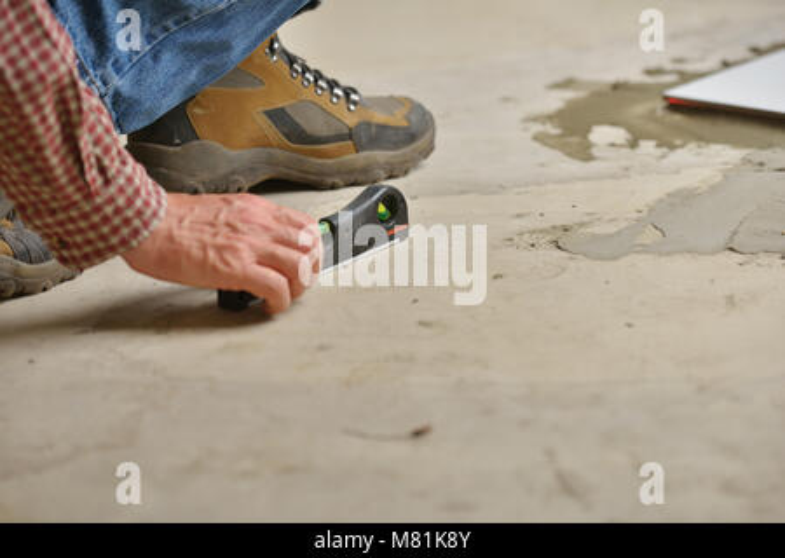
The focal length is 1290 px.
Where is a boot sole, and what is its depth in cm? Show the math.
Pixel: (267, 164)
Edge pixels: (138, 161), (431, 150)
Span in pixels = √((431 - 138)² + (161 - 150)²) = 293 px
Real span ≈ 28.0 cm
Distance from the camera = focal length · real span / span in pixels = 1290 · 28.0 / 293 = 123.3 cm
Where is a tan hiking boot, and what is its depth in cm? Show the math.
Pixel: (281, 129)
Edge pixels: (131, 136), (431, 126)
Span in pixels = √((431 - 131)² + (136 - 126)²) = 300 px
Real span ≈ 29.0 cm
Distance from the camera = focal length · real span / span in pixels = 1290 · 29.0 / 300 = 124.7 cm
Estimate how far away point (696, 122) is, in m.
1.414
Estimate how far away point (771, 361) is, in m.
0.935
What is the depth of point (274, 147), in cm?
124.8
